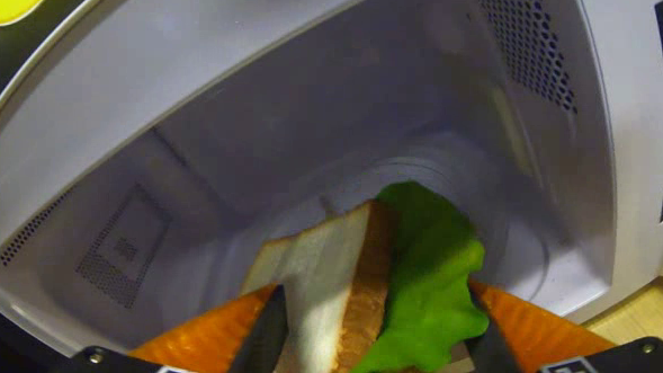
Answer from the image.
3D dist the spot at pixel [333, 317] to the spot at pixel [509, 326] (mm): 59
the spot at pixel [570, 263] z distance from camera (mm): 149
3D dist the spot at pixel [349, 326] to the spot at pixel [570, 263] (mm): 117
